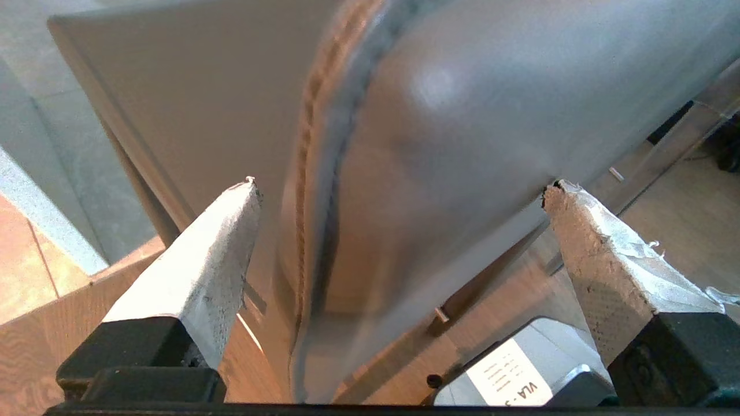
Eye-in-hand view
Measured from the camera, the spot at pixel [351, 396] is 77.7 cm away.
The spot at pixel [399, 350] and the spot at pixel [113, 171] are 81.4 cm apart.
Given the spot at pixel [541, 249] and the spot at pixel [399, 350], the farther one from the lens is the spot at pixel [541, 249].
